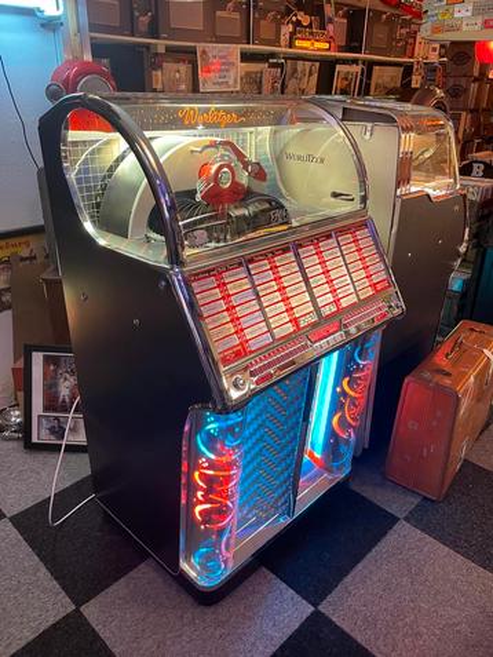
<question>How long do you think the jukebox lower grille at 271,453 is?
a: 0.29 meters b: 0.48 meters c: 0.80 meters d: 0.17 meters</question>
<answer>b: 0.48 meters</answer>
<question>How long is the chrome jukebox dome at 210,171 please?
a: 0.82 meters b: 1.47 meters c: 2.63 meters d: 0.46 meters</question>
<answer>a: 0.82 meters</answer>
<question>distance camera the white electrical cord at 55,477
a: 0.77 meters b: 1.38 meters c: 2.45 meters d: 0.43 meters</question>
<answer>c: 2.45 meters</answer>
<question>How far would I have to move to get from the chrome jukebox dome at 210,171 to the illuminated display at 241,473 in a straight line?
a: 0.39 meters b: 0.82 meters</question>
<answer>b: 0.82 meters</answer>
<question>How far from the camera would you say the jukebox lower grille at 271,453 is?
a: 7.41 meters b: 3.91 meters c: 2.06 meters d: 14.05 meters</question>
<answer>c: 2.06 meters</answer>
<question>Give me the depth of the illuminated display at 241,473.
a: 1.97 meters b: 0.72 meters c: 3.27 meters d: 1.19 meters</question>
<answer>a: 1.97 meters</answer>
